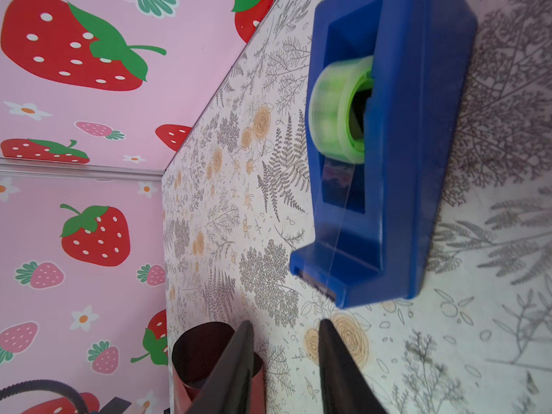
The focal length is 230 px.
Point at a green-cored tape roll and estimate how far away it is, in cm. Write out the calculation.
Position in the image: (343, 85)
Edge pixels: (309, 103), (362, 109)
Size in pixels = sqrt((362 - 309)**2 + (109 - 103)**2) = 53 px
Real size ~ 2.4 cm
Distance from the camera = focal length * real size / size in pixels = 230 * 2.4 / 53 = 10.4 cm
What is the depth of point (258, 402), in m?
0.274
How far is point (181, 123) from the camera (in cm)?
56.3
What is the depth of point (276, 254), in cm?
26.7
